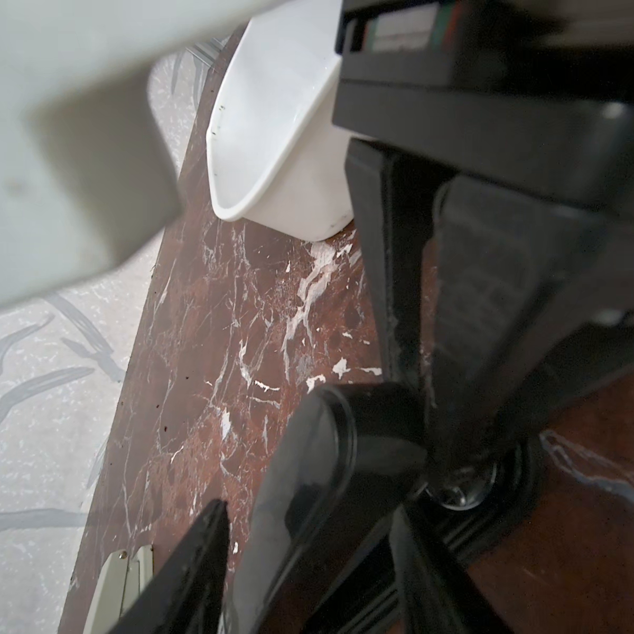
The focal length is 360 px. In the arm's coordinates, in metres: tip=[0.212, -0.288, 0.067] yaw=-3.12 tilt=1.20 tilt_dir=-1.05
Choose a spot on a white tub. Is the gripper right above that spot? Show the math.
White tub: at (299, 175)
Going straight down, the gripper lands at: (307, 521)
Offset right in the image: about -0.013 m
Offset up in the image: about 0.136 m
Image right, in the arm's axes = (cos(yaw), sin(yaw)) = (cos(-3.12), sin(-3.12)) = (-1.000, -0.022)
Image up, in the arm's axes = (-sin(yaw), cos(yaw)) = (0.022, -1.000)
Move = offset right * image right + offset up * image up = -0.013 * (-1.000, -0.022) + 0.136 * (0.022, -1.000) = (0.016, -0.136) m
Target = tip + move = (0.212, -0.288) + (0.016, -0.136) = (0.228, -0.424) m
Distance to move = sqrt(0.016^2 + (-0.136)^2) = 0.137 m
Lined up (within 0.02 m)? 0.137 >= 0.02, so no
